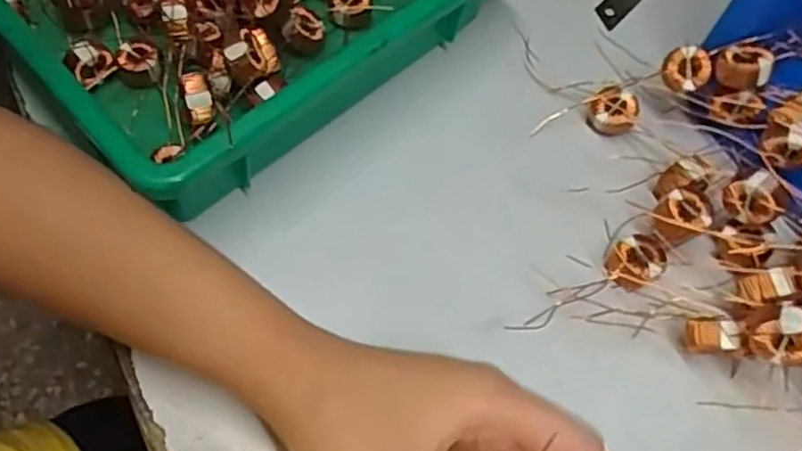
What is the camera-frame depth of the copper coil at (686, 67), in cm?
36.8
